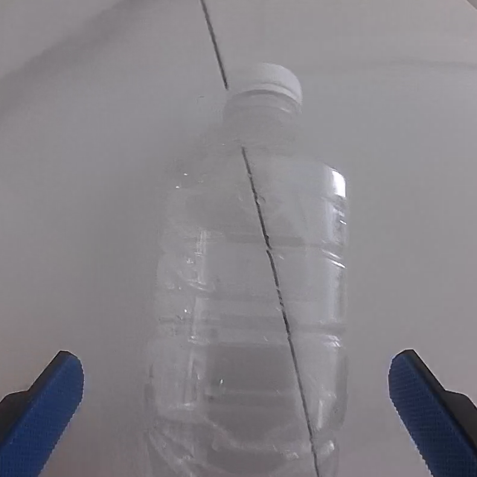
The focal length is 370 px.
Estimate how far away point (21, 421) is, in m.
0.069
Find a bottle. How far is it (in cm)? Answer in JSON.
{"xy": [247, 360], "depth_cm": 13.0}
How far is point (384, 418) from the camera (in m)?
0.121
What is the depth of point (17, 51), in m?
0.196
